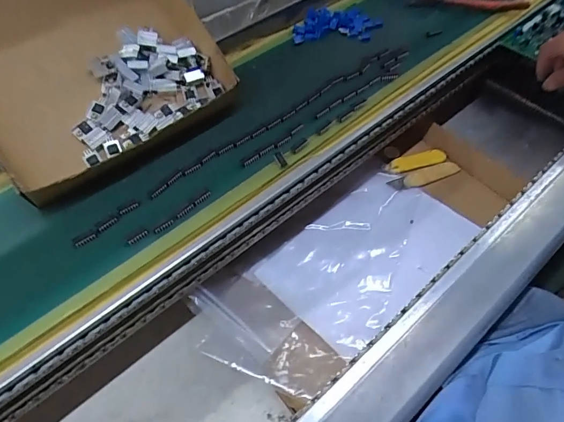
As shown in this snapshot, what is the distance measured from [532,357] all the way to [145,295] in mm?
290

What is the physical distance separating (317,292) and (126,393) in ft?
0.682

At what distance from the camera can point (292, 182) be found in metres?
0.383

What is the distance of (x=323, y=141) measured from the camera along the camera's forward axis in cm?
39.8

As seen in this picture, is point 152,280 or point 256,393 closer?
point 152,280

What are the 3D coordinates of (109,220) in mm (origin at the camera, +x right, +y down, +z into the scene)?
(-153, 9, 356)

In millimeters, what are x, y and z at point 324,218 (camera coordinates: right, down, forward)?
(50, 9, 475)

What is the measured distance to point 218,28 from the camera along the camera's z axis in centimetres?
58.9

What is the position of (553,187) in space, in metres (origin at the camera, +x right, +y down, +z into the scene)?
(0.244, -0.021, 0.363)

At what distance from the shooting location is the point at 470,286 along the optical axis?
30.8 centimetres

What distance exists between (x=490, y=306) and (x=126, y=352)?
0.332 meters

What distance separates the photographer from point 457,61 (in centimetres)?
48.1

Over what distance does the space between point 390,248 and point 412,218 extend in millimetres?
52

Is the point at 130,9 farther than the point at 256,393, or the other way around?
the point at 130,9

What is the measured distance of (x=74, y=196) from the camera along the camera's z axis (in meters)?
0.379

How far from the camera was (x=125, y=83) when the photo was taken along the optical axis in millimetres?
412

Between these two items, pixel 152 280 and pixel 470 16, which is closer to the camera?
pixel 152 280

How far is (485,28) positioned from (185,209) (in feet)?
1.472

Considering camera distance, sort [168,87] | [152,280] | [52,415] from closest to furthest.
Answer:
[152,280] < [52,415] < [168,87]

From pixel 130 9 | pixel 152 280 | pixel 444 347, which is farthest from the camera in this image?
pixel 130 9

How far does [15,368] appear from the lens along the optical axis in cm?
29.1

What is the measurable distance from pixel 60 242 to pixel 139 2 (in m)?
0.308

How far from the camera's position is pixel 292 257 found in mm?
447
